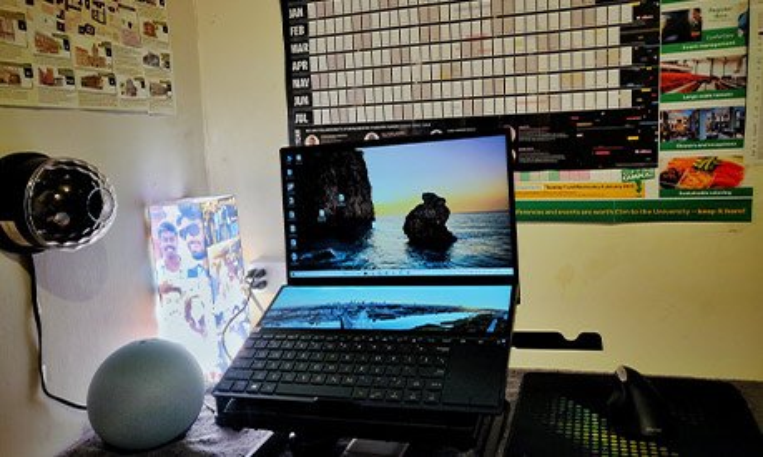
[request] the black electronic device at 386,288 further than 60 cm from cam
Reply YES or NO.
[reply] YES
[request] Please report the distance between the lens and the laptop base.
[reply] Roughly 97.4 cm.
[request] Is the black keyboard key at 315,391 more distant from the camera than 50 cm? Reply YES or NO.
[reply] YES
